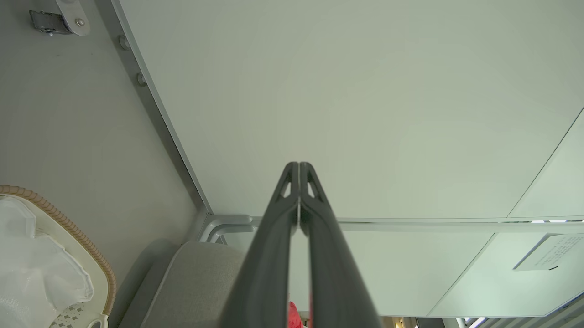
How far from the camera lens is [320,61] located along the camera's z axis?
523 mm

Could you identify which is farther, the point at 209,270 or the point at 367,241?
the point at 367,241

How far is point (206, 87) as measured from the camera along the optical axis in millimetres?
583

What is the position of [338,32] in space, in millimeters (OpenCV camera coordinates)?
(103, -273, 482)

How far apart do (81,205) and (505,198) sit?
120.3cm

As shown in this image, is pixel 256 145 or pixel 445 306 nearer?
pixel 256 145

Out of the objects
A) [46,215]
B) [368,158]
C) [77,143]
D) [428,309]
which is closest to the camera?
[46,215]

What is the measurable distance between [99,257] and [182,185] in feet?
1.618

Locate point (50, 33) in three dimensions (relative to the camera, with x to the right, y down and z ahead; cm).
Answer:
(-43.3, -22.0, 36.4)

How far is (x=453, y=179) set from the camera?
68.3 cm

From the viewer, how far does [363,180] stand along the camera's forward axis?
2.401ft

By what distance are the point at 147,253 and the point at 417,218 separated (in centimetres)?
91.8

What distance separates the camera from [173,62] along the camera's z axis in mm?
548

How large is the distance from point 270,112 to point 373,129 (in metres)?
0.291

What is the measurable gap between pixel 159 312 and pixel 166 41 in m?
0.660

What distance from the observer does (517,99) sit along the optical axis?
51.7cm

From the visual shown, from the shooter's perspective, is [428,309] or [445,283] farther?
[428,309]

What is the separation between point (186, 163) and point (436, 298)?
1.404m

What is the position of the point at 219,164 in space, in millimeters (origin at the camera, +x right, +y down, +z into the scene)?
(-242, 25, 737)

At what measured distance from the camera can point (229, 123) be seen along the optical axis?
642mm

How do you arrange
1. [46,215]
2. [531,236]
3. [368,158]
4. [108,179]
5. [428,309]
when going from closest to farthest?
[46,215], [108,179], [368,158], [531,236], [428,309]

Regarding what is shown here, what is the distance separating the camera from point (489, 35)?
0.445 meters

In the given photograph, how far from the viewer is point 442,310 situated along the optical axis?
3.921 ft
